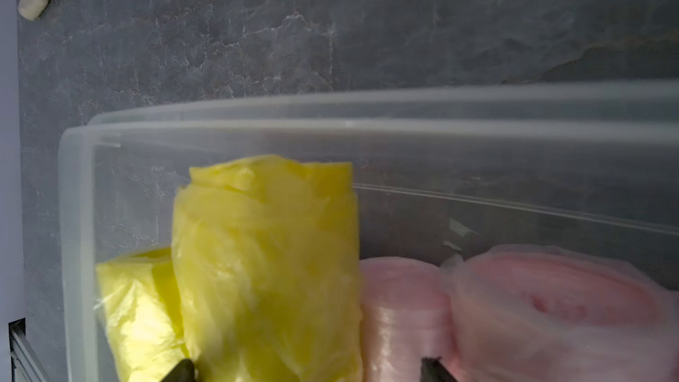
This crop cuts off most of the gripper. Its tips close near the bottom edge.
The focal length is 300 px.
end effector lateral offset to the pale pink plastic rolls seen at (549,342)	right by 5.9 cm
